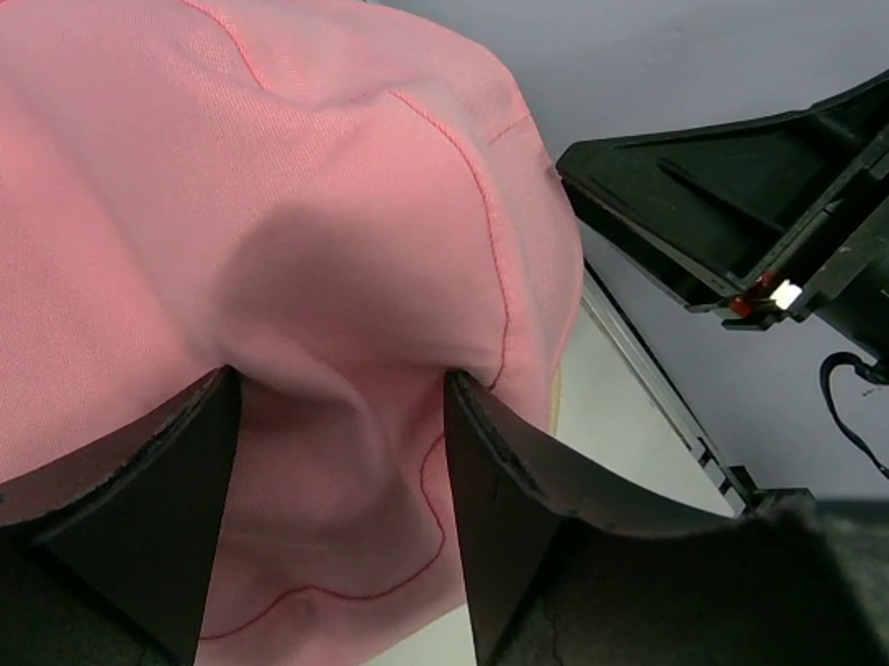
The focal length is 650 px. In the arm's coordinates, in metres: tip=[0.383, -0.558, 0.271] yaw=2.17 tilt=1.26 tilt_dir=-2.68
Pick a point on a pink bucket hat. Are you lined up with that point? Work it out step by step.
Pink bucket hat: pixel (156, 184)
Spot straight below the gripper: (336, 385)
Error right in the image ~ -0.047 m
Error up in the image ~ 0.042 m
Image right, in the arm's axes = (cos(yaw), sin(yaw)) = (cos(2.17), sin(2.17)) = (-0.564, 0.826)
Image up, in the arm's axes = (-sin(yaw), cos(yaw)) = (-0.826, -0.564)
Move = error right * image right + error up * image up = -0.047 * (-0.564, 0.826) + 0.042 * (-0.826, -0.564) = (-0.008, -0.063) m
Goal = tip + move = (0.383, -0.558) + (-0.008, -0.063) = (0.375, -0.621) m
Length of the move = sqrt((-0.008)**2 + (-0.063)**2) = 0.064 m
Lined up (within 0.02 m)? 0.064 >= 0.02, so no
